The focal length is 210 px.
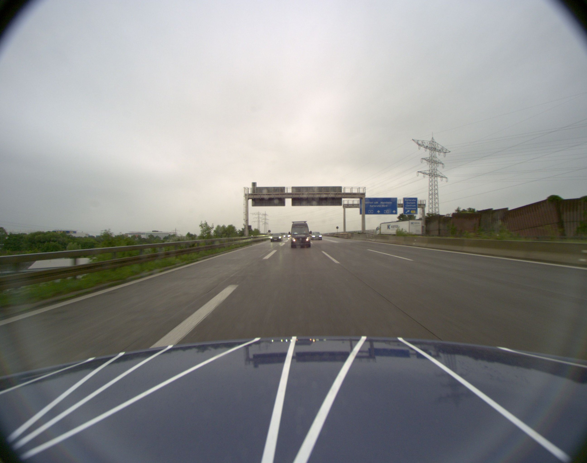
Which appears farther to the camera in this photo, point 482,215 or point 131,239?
point 482,215

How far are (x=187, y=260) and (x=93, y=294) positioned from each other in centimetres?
600

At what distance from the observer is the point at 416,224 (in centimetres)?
3826

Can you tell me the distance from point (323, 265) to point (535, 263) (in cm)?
896

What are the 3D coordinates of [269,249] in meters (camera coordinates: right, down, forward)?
(-2.46, 1.50, 19.85)

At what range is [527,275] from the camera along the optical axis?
6.79 metres

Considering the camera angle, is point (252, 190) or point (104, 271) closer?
point (104, 271)

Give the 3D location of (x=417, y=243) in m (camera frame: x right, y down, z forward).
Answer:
(10.54, 0.84, 17.73)

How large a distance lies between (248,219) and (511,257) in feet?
105

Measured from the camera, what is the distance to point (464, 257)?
1110cm

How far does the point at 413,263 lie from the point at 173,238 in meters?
71.1

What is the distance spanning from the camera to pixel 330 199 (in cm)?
3697

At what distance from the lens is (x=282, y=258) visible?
12678 millimetres

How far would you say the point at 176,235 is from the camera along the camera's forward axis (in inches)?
2621

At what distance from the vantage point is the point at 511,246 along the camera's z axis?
32.5 ft

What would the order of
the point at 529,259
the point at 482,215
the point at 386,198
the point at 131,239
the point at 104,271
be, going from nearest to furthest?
the point at 104,271, the point at 529,259, the point at 131,239, the point at 482,215, the point at 386,198

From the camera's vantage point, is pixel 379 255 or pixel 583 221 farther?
pixel 583 221

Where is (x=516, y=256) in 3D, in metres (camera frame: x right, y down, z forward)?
(10.35, 1.06, 9.60)

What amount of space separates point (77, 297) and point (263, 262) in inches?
286

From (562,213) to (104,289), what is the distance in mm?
42071

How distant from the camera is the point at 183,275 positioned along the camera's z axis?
8430 millimetres

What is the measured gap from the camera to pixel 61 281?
5.61 m

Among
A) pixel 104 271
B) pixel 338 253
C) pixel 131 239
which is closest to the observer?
pixel 104 271
